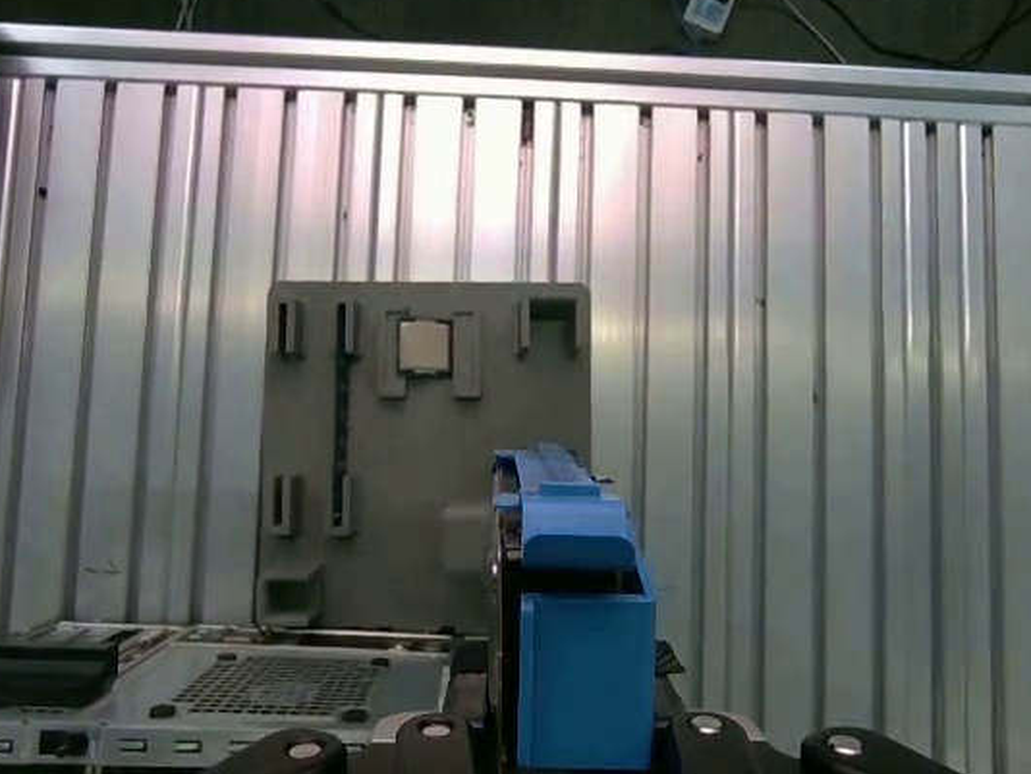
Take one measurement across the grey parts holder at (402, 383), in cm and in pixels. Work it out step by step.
Actual size: about 21.7 cm
Opposite edges: (422, 628), (425, 285)
Size in pixels = sqrt((425 - 422)^2 + (628 - 285)^2) = 343 px
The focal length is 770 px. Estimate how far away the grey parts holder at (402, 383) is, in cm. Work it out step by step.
Distance = focal length * actual size / size in pixels = 770 * 21.7 / 343 = 48.7 cm
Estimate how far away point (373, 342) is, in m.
0.488
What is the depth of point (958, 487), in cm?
50.4
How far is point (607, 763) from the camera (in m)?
0.111
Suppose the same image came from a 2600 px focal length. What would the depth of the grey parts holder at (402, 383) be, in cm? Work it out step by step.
Distance = focal length * actual size / size in pixels = 2600 * 21.7 / 343 = 164.5 cm
